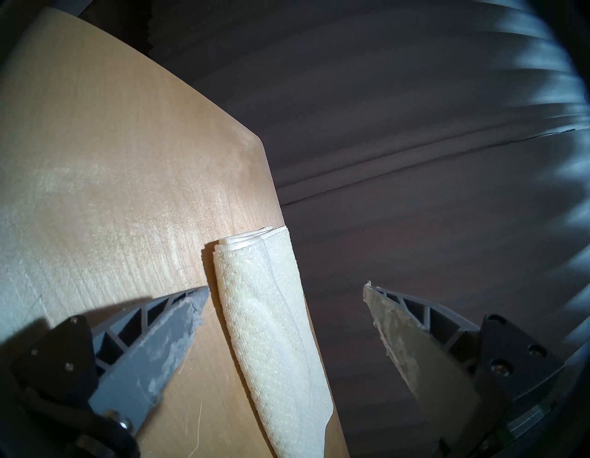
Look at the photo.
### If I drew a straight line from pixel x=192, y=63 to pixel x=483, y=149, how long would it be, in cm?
144.9 cm

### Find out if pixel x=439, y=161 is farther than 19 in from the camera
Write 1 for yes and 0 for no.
1

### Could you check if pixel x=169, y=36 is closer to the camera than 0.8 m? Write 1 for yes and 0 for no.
0

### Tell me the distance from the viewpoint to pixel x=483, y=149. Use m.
0.799 m

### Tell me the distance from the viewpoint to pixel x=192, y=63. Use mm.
1057 mm

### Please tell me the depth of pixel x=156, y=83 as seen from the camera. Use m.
0.184 m

